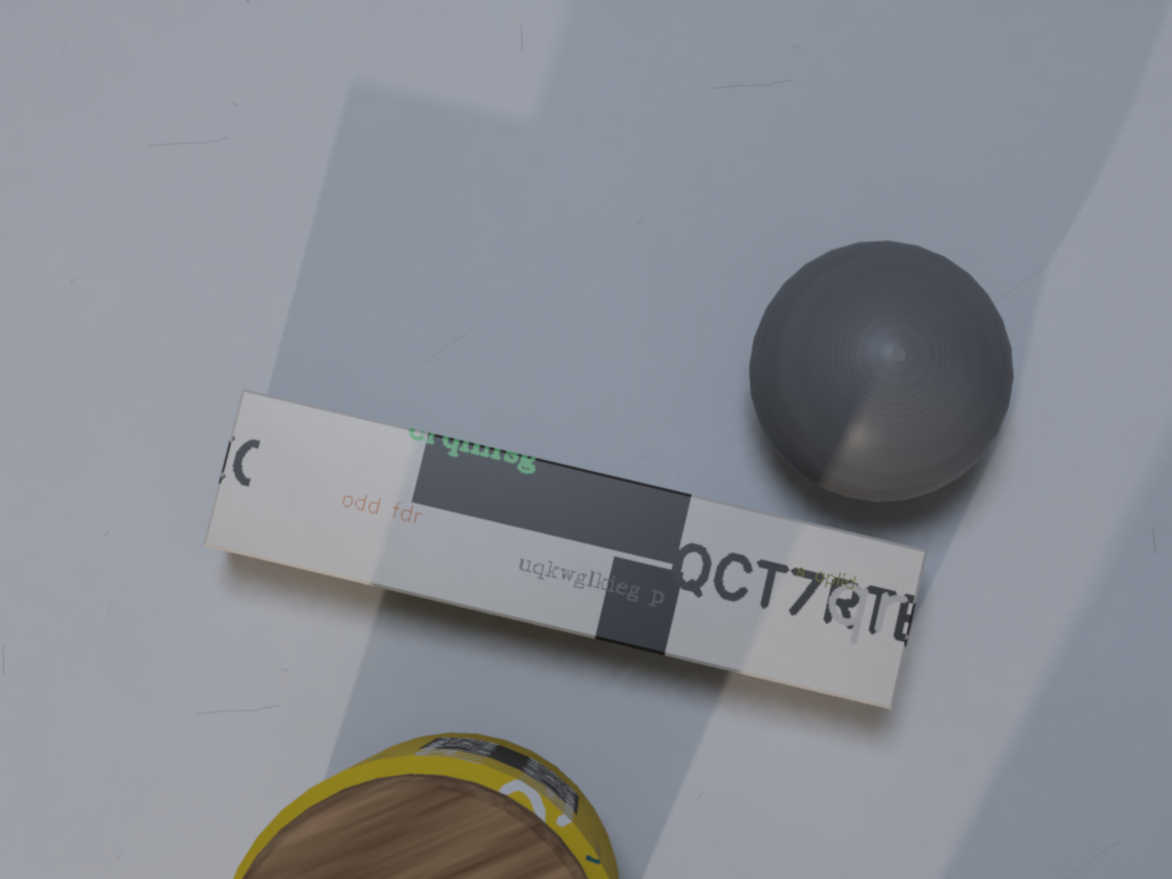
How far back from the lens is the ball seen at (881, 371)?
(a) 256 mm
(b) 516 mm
(b)
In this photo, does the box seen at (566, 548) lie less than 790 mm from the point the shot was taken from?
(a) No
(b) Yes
(b)
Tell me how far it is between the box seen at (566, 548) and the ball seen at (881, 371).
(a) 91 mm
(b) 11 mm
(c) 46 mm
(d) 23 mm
(a)
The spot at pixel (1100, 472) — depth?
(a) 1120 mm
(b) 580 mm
(b)
